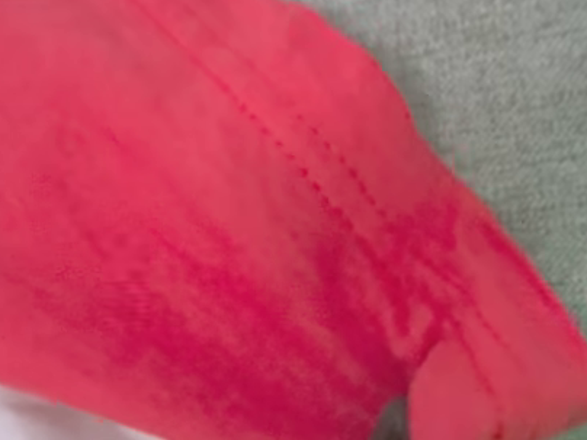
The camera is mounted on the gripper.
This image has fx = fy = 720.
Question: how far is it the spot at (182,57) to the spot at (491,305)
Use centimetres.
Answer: Roughly 6.3cm in a straight line.

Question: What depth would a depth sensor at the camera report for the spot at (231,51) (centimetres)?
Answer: Depth: 11.9cm.

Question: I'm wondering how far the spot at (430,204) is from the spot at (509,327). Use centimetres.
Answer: That's roughly 2.1cm.

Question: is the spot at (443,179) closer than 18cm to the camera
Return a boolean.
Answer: true

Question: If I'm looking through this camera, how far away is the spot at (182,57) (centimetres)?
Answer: Roughly 12.1cm from the viewpoint.

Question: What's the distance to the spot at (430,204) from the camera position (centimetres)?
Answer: 10.3cm, roughly.

